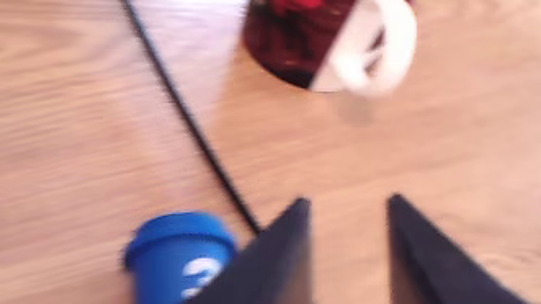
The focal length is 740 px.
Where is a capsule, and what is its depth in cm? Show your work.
Position in the image: (178, 263)
Edges: (134, 283), (221, 222)
Size in the image = √((221 - 134)² + (283 - 222)²) = 106 px
True size ≈ 3.2 cm
Distance from the camera = focal length × true size / size in the image = 740 × 3.2 / 106 = 22.3 cm
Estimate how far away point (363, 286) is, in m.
0.282
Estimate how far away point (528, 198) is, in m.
0.355
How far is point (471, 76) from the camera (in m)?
0.417
